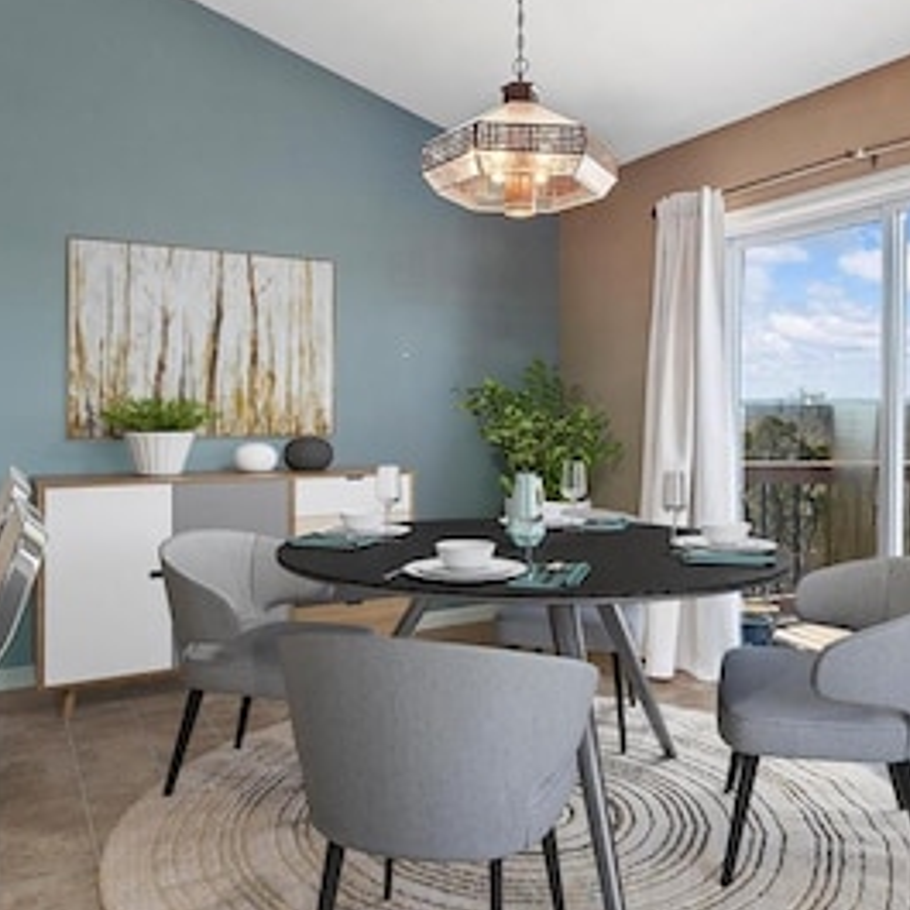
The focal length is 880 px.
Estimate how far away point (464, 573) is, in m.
2.025
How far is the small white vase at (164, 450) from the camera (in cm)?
375.4
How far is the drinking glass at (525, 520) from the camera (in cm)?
258.5
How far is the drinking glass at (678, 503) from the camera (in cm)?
261.9
